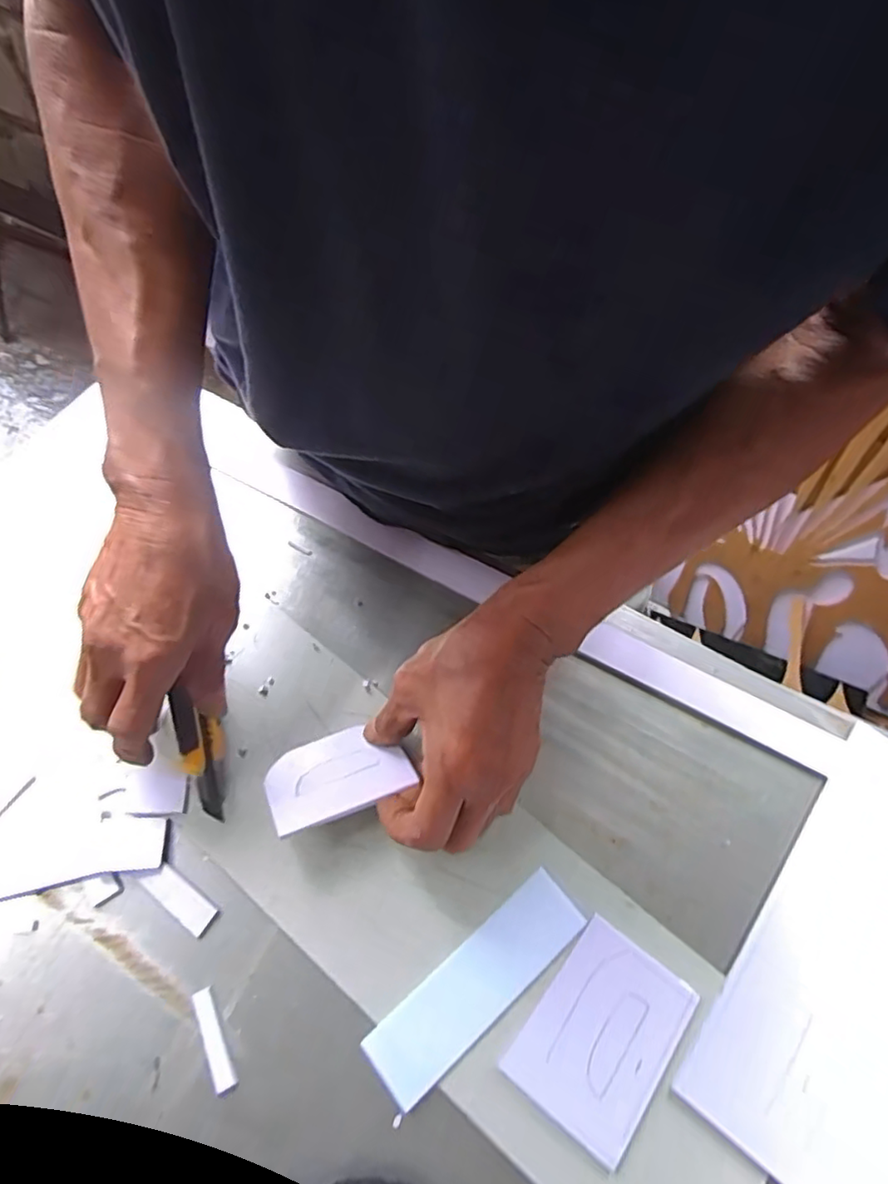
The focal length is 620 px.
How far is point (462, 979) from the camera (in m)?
0.340
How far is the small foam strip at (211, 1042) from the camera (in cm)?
33.1
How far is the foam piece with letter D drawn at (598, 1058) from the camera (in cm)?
33.2
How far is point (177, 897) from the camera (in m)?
0.357
